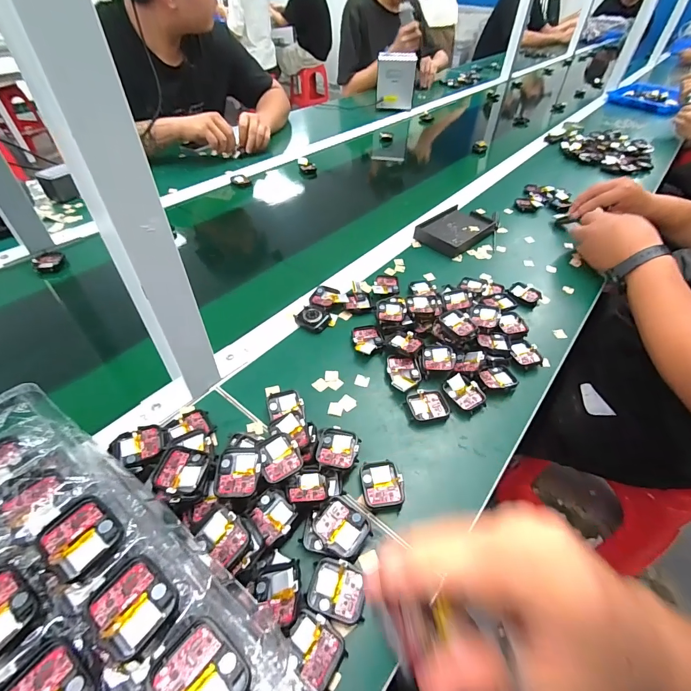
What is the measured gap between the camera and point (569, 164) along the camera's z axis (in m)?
0.973

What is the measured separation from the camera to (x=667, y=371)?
1.565 feet

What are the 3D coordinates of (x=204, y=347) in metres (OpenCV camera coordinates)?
(-0.148, 0.002, 0.386)

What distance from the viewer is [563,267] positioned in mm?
630

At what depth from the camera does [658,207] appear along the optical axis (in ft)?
2.107

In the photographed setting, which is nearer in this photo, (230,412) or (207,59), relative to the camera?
(230,412)

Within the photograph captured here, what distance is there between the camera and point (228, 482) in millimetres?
313

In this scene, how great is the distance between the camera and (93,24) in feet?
0.688

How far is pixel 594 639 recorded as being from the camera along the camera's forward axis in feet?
0.484

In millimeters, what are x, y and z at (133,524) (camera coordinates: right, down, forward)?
(-135, 114, 236)

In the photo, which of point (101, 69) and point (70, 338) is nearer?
point (101, 69)

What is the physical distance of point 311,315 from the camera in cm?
49.7

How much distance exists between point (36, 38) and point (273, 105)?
39.82 inches

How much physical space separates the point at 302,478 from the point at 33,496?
194 millimetres

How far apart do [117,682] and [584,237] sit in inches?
29.83

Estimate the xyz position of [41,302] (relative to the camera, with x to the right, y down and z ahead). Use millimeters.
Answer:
(-524, -73, 638)

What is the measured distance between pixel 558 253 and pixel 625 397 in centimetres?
27.0

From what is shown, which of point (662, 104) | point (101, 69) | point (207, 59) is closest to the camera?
point (101, 69)

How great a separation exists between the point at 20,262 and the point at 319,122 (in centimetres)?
146.9

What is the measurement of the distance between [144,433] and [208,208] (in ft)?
3.397

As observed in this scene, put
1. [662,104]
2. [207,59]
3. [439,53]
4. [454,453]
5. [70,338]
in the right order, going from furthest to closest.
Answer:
[439,53], [662,104], [207,59], [70,338], [454,453]

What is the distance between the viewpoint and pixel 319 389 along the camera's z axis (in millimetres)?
429

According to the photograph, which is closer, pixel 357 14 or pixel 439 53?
pixel 357 14
